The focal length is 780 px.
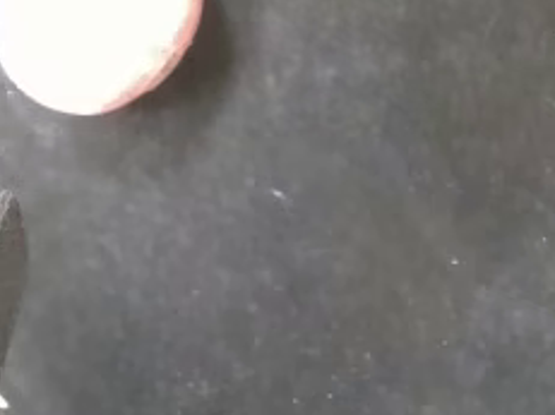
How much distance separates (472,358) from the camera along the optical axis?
0.233 m

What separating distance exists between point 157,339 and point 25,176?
8.0cm

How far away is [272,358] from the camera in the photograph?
25.3cm

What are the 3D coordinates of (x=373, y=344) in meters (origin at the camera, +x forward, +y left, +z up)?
(0.243, -0.030, -0.043)

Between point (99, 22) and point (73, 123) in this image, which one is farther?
point (73, 123)

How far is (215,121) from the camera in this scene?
0.264 metres

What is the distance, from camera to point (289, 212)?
10.00 inches

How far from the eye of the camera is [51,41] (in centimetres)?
24.3

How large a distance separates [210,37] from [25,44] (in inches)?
2.37

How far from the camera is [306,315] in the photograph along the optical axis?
0.250 m

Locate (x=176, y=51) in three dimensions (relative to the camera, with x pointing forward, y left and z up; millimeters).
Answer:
(248, 32, 48)

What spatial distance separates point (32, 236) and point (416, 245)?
13.9 centimetres

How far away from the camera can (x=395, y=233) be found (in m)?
0.243

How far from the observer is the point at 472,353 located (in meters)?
0.233

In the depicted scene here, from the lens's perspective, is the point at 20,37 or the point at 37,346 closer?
the point at 20,37

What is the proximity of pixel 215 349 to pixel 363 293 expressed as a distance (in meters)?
0.054

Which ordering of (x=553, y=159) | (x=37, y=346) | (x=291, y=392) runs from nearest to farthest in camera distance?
(x=553, y=159), (x=291, y=392), (x=37, y=346)

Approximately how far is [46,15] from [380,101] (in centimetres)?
10.7

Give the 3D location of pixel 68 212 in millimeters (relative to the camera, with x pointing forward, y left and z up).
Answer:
(280, 76, -2)

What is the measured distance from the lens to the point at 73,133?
0.281m

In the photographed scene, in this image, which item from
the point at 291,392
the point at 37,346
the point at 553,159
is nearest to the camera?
the point at 553,159

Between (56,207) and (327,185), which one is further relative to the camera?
(56,207)

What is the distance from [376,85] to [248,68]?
43 mm
